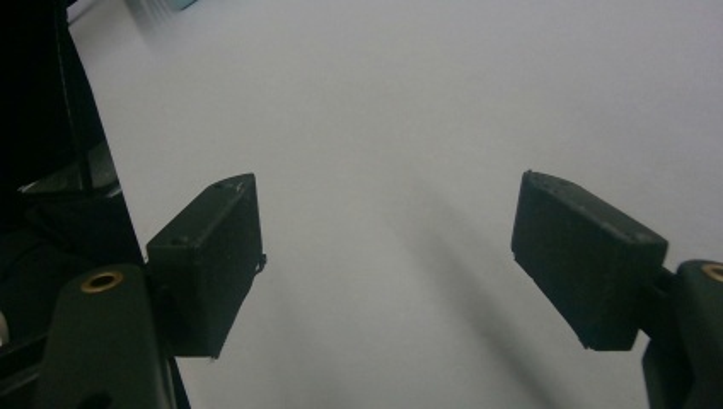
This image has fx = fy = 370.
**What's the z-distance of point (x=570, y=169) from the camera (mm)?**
160 mm

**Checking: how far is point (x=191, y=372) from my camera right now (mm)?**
171 mm

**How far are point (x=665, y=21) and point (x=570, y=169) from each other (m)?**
0.097 m

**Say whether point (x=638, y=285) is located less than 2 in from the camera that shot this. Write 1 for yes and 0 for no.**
0

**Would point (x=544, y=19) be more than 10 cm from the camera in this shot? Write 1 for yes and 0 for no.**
1

